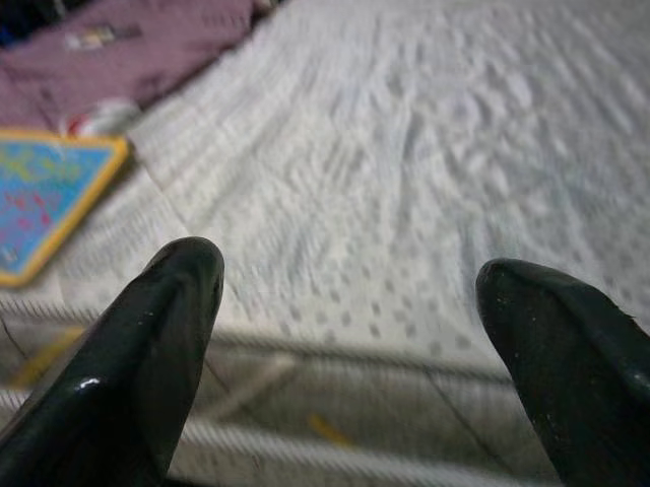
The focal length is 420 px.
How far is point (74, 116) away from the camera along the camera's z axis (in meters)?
0.474

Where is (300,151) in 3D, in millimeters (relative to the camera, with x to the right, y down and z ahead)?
(-27, -94, 422)

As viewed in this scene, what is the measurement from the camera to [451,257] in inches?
11.64

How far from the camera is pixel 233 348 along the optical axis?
0.255 meters

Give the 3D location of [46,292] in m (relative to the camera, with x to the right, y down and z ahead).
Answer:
(-0.201, 0.035, 0.295)

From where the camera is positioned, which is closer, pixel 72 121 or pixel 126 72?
pixel 72 121

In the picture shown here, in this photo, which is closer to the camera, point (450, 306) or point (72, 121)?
point (450, 306)

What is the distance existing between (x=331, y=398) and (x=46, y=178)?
13.05 inches

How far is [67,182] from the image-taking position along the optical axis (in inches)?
14.79

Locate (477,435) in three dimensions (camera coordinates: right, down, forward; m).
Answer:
(0.085, 0.108, 0.229)

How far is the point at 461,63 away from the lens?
0.575 meters

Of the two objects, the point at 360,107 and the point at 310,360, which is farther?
the point at 360,107

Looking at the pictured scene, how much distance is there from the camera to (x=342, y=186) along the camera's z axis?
1.213ft

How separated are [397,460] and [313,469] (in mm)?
56

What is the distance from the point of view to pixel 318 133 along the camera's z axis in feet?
1.467

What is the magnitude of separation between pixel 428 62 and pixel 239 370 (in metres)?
0.513

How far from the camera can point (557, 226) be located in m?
0.313

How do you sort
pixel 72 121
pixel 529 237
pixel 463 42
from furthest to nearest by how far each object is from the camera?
pixel 463 42 > pixel 72 121 > pixel 529 237

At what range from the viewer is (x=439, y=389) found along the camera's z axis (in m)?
0.232

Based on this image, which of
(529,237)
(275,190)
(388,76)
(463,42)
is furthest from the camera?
(463,42)

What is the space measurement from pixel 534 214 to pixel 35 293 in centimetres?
37.8

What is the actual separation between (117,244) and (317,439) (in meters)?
0.216

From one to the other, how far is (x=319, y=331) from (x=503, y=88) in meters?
0.412
